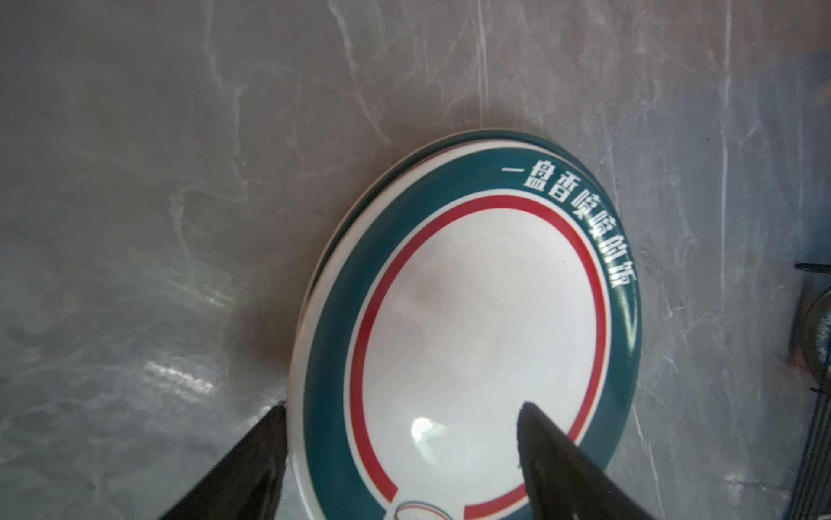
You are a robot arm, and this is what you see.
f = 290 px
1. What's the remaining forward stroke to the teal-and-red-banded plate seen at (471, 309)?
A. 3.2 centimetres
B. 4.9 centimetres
B. 4.9 centimetres
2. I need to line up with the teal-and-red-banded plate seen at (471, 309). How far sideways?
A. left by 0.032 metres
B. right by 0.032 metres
B. right by 0.032 metres
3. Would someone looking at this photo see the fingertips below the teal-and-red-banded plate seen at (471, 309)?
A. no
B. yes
B. yes
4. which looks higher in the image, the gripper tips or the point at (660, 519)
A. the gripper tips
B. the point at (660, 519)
A. the gripper tips
